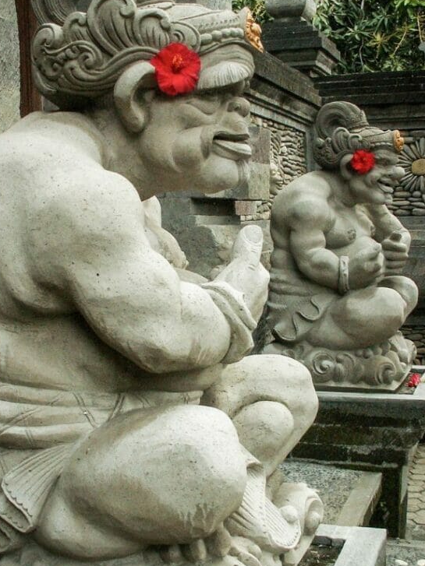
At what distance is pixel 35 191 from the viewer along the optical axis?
81.3 inches

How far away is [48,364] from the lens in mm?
2219

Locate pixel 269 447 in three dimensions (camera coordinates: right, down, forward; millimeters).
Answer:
(163, 471, 2571)

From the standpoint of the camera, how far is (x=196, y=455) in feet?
6.68

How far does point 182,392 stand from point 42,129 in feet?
2.47

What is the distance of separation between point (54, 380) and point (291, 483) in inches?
38.7

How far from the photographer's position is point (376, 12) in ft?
49.8

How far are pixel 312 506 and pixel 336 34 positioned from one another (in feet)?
43.8

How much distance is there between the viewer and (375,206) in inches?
211

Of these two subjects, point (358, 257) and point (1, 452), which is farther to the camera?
point (358, 257)

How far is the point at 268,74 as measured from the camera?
25.2ft

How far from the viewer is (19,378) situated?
7.25 feet

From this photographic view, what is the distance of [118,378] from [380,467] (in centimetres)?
303

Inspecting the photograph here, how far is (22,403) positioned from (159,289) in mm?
478

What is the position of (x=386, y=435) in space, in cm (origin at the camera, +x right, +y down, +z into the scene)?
(97, 85, 502)

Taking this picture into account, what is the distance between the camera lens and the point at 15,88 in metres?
3.12

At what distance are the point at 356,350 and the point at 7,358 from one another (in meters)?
3.38

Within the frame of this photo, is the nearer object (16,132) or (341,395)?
(16,132)

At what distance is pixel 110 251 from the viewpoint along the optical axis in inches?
79.8

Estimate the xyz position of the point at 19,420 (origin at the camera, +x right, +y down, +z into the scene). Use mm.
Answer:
(-474, 339, 2198)

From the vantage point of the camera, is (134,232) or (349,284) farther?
(349,284)
